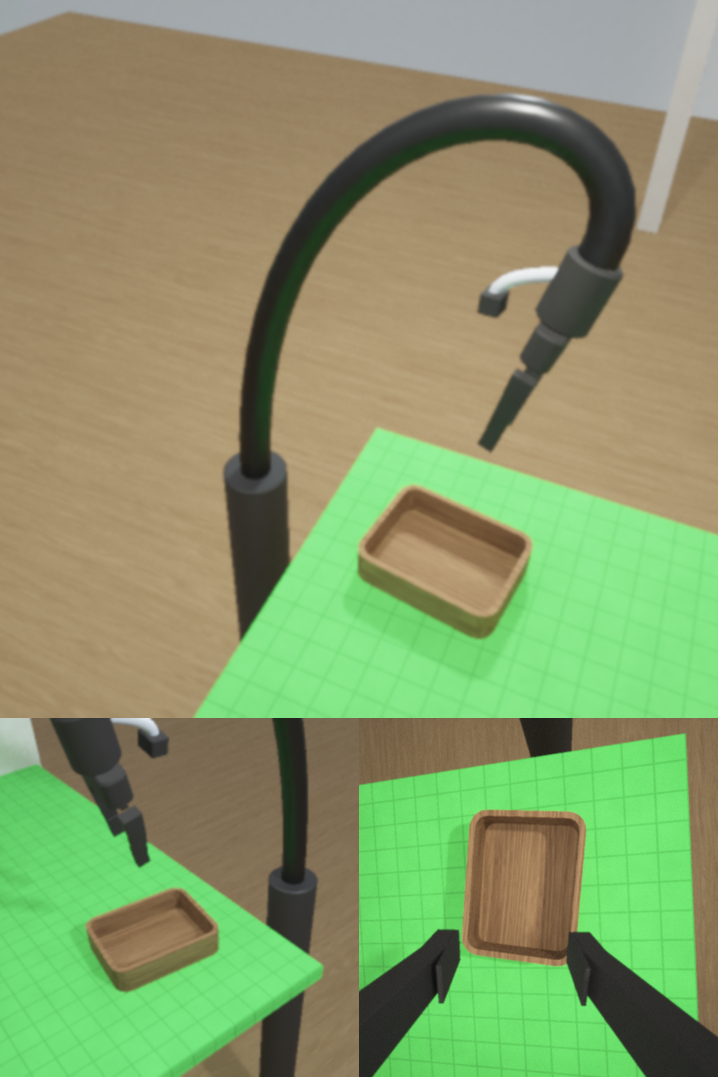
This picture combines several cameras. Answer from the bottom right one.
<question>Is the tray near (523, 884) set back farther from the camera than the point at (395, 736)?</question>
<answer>No</answer>
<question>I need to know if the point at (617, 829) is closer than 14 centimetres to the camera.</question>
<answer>No</answer>
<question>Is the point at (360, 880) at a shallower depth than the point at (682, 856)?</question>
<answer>No</answer>
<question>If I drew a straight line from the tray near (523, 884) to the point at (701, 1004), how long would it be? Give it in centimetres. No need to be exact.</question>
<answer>About 121 centimetres, straight-line.</answer>
